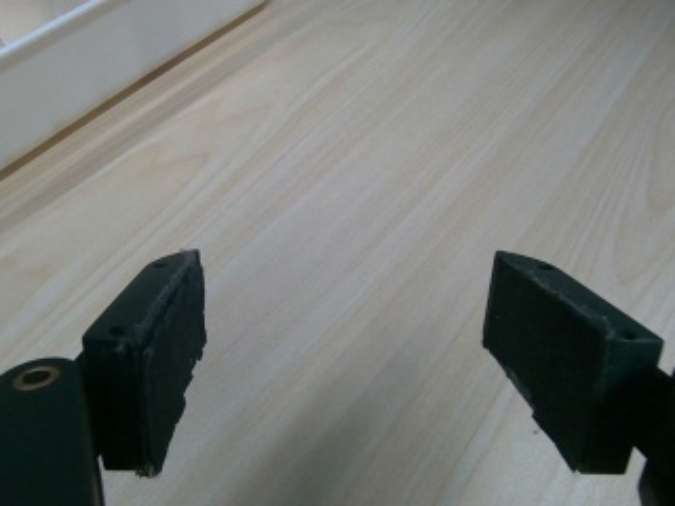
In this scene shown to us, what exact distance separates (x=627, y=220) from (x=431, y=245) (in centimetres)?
8.3

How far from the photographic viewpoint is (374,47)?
25.1 cm

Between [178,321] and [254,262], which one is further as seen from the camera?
[254,262]

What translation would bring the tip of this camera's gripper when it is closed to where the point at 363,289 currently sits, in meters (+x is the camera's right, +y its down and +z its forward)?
(0.008, 0.006, 0.059)

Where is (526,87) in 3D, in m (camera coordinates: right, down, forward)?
(0.095, -0.084, 0.238)

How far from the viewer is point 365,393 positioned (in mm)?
152

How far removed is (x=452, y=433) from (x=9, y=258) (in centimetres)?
17.6

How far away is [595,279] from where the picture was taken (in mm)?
179

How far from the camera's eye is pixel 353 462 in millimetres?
141

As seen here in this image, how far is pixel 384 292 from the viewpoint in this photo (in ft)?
0.566

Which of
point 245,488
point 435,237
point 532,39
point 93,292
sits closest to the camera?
point 245,488

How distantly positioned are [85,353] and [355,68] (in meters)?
0.213

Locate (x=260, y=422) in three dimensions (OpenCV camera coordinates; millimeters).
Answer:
(-25, 54, 145)

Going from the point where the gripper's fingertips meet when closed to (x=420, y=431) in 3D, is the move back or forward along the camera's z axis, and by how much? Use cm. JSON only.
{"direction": "forward", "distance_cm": 3.3}

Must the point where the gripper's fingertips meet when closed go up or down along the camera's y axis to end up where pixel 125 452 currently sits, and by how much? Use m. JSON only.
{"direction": "down", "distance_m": 0.024}

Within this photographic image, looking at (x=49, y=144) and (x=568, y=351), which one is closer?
(x=568, y=351)

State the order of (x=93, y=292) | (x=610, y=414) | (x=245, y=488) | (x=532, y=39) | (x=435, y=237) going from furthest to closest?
(x=532, y=39) > (x=435, y=237) > (x=93, y=292) > (x=245, y=488) > (x=610, y=414)

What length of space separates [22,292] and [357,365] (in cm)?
12.8

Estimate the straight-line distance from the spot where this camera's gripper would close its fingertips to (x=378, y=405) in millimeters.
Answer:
57

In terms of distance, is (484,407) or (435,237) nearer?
(484,407)

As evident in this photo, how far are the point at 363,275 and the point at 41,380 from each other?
123 mm

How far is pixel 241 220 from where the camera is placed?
18.6 centimetres

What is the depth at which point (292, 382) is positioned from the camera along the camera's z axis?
6.01 inches

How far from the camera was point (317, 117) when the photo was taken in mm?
221

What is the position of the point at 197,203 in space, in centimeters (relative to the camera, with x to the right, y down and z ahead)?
(-5.9, -2.1, 19.0)

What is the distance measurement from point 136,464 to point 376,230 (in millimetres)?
134

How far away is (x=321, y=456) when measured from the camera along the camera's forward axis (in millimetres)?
141
